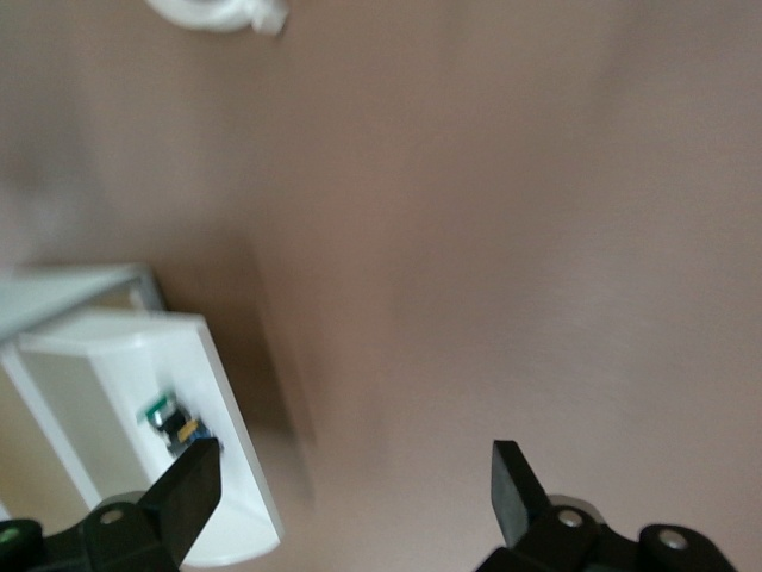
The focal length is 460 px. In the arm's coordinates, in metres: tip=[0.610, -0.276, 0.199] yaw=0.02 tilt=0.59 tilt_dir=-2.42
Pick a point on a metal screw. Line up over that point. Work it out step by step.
Metal screw: at (670, 536)
Going straight down, the gripper lands at: (497, 267)
Error right in the picture ≈ 0.089 m
Error up in the picture ≈ 0.038 m (measured in the arm's xy plane; from this camera angle, the point appears below the landing spot)
Picture right, in the arm's axes = (cos(yaw), sin(yaw)) = (cos(0.02), sin(0.02)) = (1.000, 0.020)
Picture up, in the arm's axes = (-sin(yaw), cos(yaw)) = (-0.020, 1.000)
Move = error right × picture right + error up × picture up = 0.089 × (1.000, 0.020) + 0.038 × (-0.020, 1.000) = (0.088, 0.040) m
New position = tip + move = (0.610, -0.276) + (0.088, 0.040) = (0.698, -0.236) m
Length of the move = √(0.088² + 0.040²) = 0.097 m
Already lined up (within 0.02 m)? 0.097 ≥ 0.02, so no
